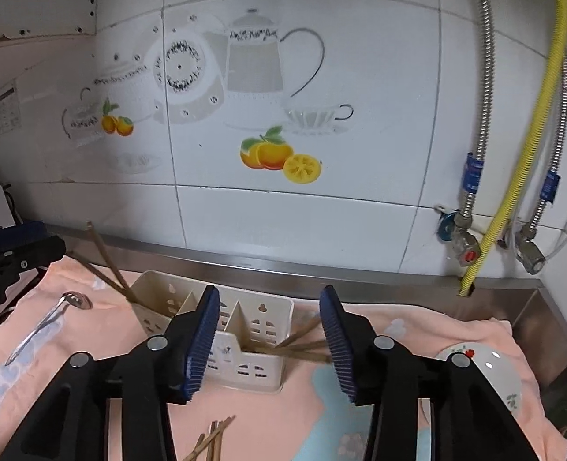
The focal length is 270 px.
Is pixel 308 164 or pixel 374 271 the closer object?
pixel 308 164

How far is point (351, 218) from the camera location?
346 mm

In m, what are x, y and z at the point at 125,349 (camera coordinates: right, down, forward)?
(-0.252, 0.196, 0.355)

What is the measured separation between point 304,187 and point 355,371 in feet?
0.914

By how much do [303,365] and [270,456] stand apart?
151mm

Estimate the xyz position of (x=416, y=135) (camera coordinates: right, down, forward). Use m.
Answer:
(0.157, -0.109, 0.276)

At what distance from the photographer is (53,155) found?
1.192 ft

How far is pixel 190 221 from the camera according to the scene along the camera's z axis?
0.389m

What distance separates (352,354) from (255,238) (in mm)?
314

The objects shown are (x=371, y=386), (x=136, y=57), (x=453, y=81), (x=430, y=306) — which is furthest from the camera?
(x=430, y=306)

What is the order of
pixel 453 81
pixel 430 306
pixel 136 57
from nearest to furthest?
1. pixel 453 81
2. pixel 136 57
3. pixel 430 306

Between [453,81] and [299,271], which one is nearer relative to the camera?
[453,81]

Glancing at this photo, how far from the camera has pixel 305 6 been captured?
8.61 inches

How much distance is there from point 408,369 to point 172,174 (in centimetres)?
36.4

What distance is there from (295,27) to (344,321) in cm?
28.8

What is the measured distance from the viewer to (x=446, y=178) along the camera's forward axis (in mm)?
295

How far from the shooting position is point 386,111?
0.269 meters

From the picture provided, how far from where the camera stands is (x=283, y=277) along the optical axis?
0.383 metres

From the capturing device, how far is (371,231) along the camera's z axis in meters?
0.353

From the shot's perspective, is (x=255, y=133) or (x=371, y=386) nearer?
(x=371, y=386)

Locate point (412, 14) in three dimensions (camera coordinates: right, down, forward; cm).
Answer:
(14.7, -23.4, 20.1)

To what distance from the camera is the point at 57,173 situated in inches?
15.03

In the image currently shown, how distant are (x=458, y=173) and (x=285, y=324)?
28.7cm
